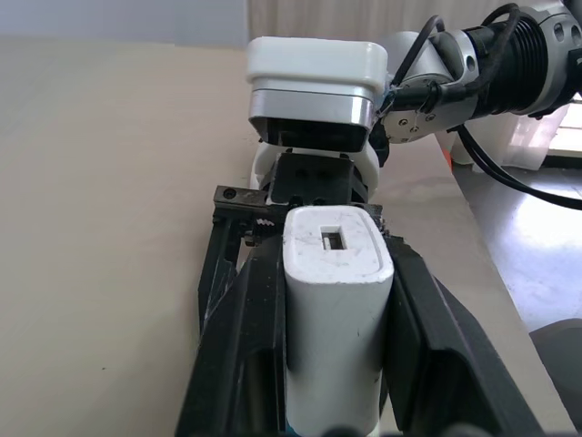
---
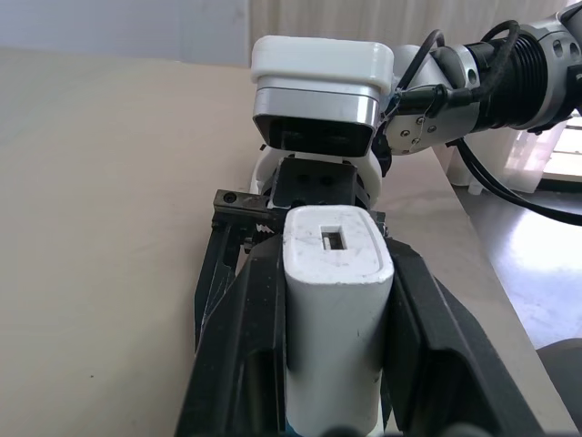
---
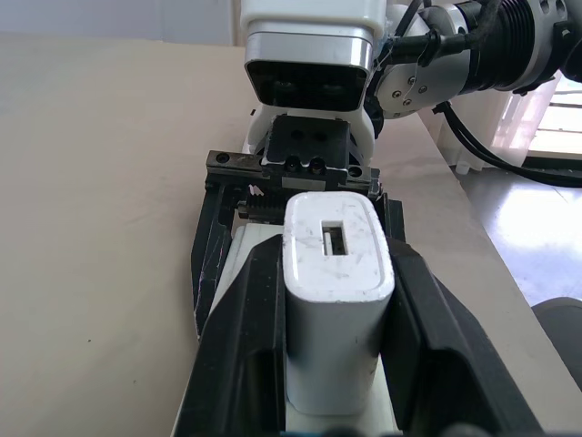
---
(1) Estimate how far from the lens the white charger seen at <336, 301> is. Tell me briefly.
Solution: About 2.6 inches from the camera.
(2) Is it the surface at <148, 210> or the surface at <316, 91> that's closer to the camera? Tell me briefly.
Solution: Closer: the surface at <316, 91>
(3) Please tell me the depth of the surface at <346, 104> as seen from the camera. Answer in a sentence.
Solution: It's about 5.8 inches away.
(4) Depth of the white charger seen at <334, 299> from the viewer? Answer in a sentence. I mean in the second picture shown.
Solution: I'd estimate 2.7 inches.
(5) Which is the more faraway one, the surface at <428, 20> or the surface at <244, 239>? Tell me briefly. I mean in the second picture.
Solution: Farther: the surface at <428, 20>
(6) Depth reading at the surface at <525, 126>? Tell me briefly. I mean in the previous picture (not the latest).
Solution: Maybe 9.9 inches.
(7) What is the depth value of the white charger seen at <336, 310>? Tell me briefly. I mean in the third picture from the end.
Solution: Depth: 2.7 inches.
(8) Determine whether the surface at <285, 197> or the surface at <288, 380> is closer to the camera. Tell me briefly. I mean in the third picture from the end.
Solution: The surface at <288, 380>, by the look of it.
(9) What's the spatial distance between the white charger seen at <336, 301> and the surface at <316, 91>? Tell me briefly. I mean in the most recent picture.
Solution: About 3.8 inches.
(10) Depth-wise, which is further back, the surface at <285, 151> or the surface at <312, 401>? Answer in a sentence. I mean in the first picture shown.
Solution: I think the surface at <285, 151>.
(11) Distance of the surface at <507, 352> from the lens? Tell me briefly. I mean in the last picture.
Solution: 6.3 inches from the camera.
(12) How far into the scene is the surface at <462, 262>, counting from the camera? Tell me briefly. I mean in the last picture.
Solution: 8.1 inches or so.
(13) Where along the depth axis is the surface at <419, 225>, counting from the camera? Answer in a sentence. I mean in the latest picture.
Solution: The camera is 9.2 inches from the surface at <419, 225>.
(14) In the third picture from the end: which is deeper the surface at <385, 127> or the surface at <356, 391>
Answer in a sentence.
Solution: My answer is the surface at <385, 127>.
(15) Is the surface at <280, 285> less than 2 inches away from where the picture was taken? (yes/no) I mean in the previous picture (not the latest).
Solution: No.
